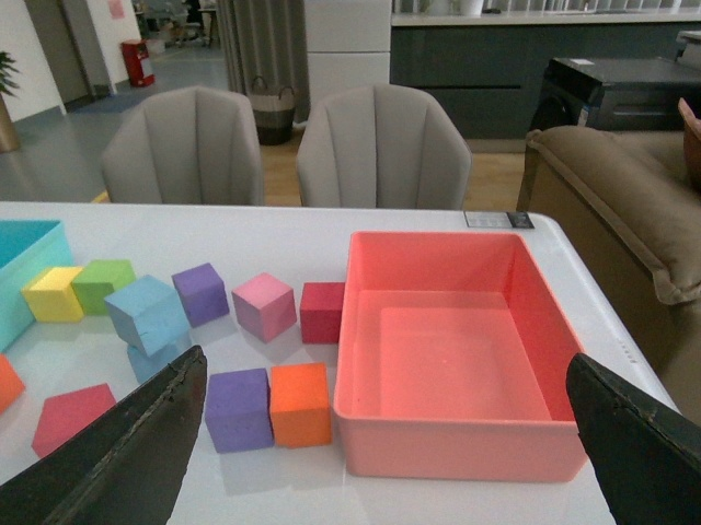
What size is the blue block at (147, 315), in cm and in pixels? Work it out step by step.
True span ≈ 8.1 cm
Endpoints: (117, 332), (179, 298)
Span in the image = √((179 - 117)² + (332 - 298)²) = 71 px
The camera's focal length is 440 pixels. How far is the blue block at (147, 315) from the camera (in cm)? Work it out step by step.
Depth = focal length × true span / span in the image = 440 × 8.1 / 71 = 50.2 cm
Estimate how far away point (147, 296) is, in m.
0.50
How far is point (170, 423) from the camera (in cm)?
8.2
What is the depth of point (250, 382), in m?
0.46
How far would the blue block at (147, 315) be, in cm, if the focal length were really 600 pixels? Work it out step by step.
Depth = focal length × true span / span in the image = 600 × 8.1 / 71 = 68.5 cm
